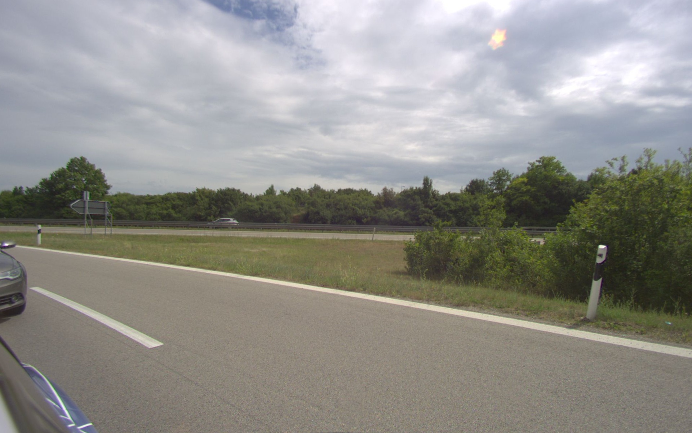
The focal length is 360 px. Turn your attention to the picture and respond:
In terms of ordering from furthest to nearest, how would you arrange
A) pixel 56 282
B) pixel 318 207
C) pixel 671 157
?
pixel 318 207 → pixel 671 157 → pixel 56 282

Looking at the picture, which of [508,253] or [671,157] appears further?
[508,253]

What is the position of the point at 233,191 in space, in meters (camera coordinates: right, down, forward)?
(-19.60, -4.21, 65.59)

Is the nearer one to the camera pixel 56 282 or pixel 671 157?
pixel 56 282

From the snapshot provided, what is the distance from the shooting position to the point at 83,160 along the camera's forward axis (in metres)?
67.3

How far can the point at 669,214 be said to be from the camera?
9.17m

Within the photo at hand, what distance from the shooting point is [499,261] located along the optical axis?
13.2m

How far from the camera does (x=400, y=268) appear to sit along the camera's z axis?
58.4 ft

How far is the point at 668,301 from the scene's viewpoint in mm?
8794

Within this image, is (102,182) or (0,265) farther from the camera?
(102,182)

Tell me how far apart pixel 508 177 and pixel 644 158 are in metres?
51.5

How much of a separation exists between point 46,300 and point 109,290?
1044 millimetres

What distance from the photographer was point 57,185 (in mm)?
65735

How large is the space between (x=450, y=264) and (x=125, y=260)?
12.2 m

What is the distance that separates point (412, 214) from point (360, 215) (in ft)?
28.0

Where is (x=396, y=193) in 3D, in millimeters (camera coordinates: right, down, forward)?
(9955, -3726, 64351)

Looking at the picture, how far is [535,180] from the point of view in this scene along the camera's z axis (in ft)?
193

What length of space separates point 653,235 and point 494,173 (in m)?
54.3

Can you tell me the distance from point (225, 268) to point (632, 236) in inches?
438

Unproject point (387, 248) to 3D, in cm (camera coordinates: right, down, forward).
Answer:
(325, 228, 2511)

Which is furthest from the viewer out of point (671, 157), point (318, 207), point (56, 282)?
point (318, 207)

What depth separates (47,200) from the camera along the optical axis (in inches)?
2514

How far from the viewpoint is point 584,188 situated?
5547cm
